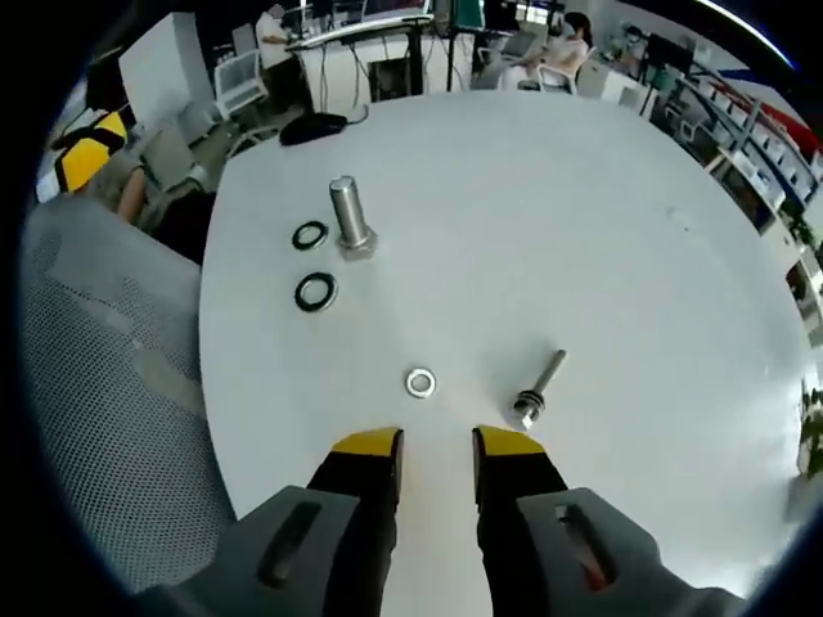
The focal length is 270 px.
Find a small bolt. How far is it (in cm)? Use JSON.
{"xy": [538, 388], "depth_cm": 15.3}
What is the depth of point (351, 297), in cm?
19.5
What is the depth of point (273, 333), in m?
0.18
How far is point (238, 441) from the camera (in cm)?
14.0
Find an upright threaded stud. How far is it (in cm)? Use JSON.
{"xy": [347, 216], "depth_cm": 17.8}
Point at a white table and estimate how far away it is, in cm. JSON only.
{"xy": [617, 230], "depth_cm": 23.7}
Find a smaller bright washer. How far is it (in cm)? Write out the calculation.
Location: (419, 382)
Endpoints: (404, 383), (436, 383)
Size in the image = 436 - 404 = 32 px
True size: about 2.0 cm
Depth = focal length * true size / size in the image = 270 * 2.0 / 32 = 16.9 cm
